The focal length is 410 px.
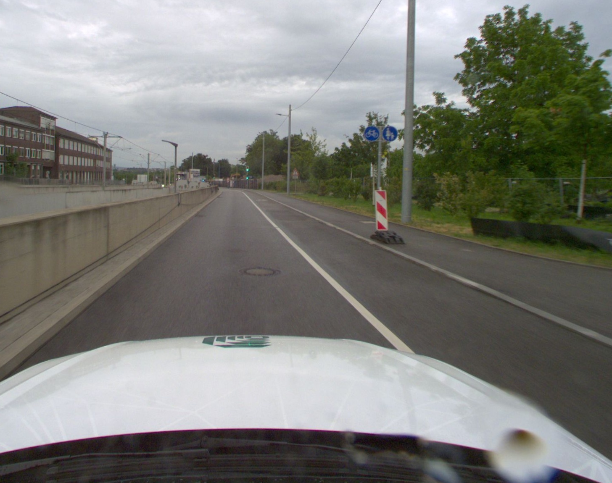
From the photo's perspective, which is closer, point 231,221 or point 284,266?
point 284,266

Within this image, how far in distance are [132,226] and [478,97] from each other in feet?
125

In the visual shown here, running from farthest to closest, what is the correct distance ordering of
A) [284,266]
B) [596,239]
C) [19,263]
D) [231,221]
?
[231,221], [596,239], [284,266], [19,263]

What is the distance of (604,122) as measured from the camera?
15631mm

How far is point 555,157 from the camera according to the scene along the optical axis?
34.5 m

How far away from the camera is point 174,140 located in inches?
624

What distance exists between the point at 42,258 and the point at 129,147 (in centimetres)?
4699

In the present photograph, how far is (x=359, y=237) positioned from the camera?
11256 millimetres

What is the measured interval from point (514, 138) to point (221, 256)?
3372 cm

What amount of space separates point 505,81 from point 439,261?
33.9 meters

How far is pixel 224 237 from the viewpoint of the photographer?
1067cm

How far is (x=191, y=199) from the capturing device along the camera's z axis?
21.1 metres

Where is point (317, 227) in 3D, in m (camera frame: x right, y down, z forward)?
(0.28, -0.46, 13.44)

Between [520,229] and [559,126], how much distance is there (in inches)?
297

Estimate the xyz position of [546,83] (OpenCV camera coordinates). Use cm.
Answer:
(1676, -1129, 3151)

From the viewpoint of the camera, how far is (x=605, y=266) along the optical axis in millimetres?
7836

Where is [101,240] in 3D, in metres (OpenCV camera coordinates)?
(-3.51, 0.03, 6.54)

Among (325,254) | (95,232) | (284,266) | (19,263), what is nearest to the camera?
(19,263)

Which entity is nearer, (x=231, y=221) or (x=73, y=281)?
(x=73, y=281)

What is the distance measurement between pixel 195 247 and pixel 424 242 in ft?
17.1

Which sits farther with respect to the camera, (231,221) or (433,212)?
(433,212)

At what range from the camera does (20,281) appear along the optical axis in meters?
4.00

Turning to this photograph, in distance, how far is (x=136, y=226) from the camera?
9023 millimetres
